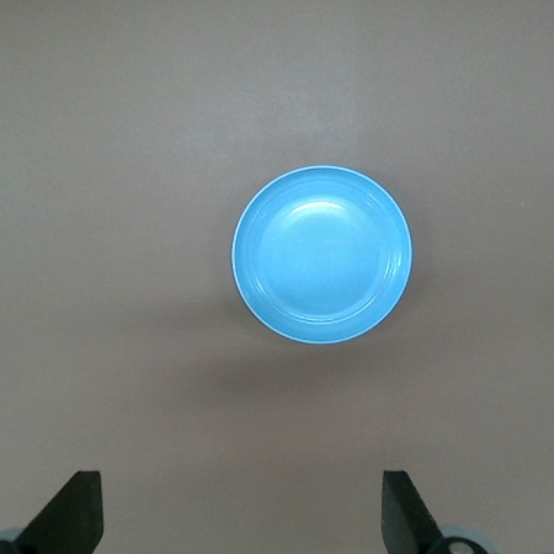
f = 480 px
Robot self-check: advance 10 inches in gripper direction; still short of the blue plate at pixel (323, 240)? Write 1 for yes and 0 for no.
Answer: 1
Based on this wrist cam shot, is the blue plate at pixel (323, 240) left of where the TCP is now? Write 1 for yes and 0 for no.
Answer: 0
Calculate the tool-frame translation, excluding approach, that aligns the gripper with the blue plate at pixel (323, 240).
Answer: right: 2.6 inches; up: 3.8 inches
